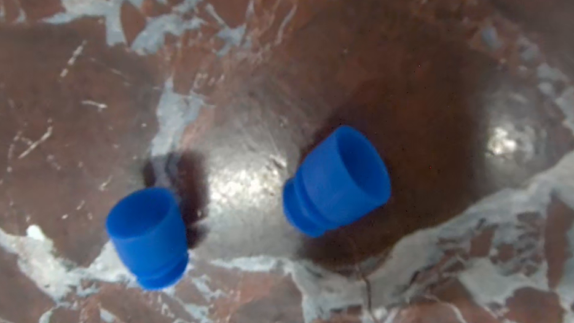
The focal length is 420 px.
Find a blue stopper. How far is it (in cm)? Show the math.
Position in the image: (145, 226)
Edges: (133, 193), (166, 287)
Apparent span = sqrt((166 - 133)^2 + (287 - 193)^2) = 100 px
Real span: about 2.2 cm
Distance from the camera = focal length * real span / apparent span = 420 * 2.2 / 100 = 9.2 cm
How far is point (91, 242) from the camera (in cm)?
11.2
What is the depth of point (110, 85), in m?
0.093
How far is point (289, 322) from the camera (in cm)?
11.2
